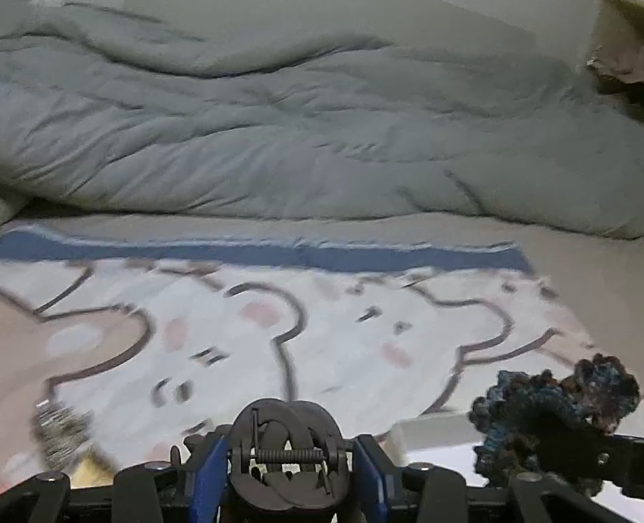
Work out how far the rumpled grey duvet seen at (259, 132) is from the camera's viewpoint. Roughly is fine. around 33 in
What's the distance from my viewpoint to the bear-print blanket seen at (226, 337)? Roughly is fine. around 21 in
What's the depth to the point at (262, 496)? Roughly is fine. around 5 in
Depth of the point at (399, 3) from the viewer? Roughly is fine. around 47 in
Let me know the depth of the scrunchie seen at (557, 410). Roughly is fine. around 8 in
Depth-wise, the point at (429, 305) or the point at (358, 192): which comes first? the point at (429, 305)
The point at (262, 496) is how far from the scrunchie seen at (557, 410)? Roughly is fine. around 6 in
